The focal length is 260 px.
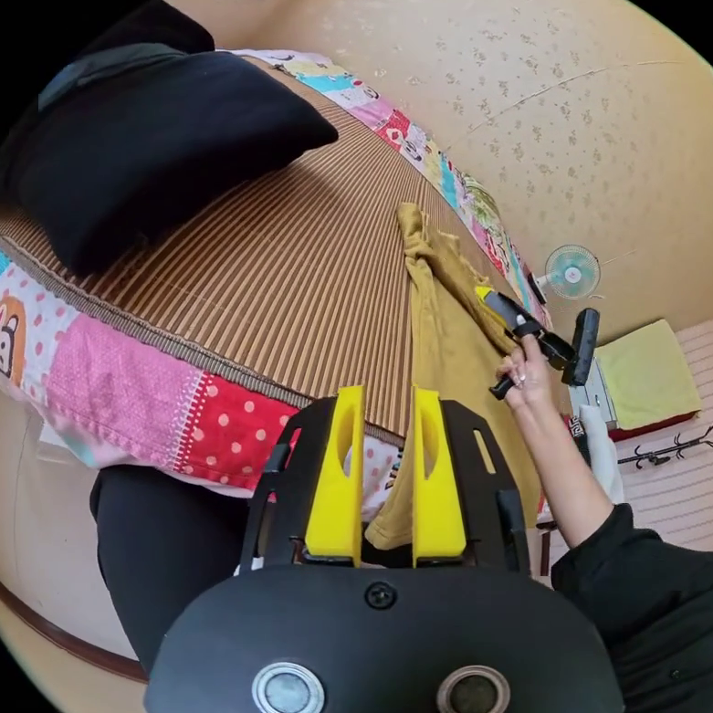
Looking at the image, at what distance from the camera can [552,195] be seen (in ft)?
3.59

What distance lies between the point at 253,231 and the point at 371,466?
10.55 inches

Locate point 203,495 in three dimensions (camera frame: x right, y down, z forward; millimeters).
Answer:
(-145, 119, 193)

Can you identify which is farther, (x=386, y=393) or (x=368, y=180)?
(x=368, y=180)

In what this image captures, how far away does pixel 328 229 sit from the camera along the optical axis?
321mm

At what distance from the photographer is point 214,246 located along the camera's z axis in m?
0.22

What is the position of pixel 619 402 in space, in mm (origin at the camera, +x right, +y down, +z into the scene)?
(2124, 287, 1369)

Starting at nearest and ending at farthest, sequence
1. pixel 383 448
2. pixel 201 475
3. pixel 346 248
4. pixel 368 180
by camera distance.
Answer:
pixel 201 475
pixel 383 448
pixel 346 248
pixel 368 180

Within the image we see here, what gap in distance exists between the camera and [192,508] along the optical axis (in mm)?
180

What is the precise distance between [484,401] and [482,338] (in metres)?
0.15

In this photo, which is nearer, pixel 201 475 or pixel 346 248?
pixel 201 475

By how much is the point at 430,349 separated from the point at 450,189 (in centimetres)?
94.2

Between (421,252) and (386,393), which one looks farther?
(421,252)

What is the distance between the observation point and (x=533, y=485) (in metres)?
0.44

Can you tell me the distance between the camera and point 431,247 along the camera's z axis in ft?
1.45

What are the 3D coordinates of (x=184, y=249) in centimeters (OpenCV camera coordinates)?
(-15.4, -9.8, 19.7)

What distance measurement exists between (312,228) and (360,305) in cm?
11.6

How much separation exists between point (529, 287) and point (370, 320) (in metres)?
1.44

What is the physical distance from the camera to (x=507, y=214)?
1.30 meters

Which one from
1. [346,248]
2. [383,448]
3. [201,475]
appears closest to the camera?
[201,475]

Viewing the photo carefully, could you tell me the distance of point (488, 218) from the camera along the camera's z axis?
106.3 cm

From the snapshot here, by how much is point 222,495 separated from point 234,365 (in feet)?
0.41

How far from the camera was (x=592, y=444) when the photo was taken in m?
0.56
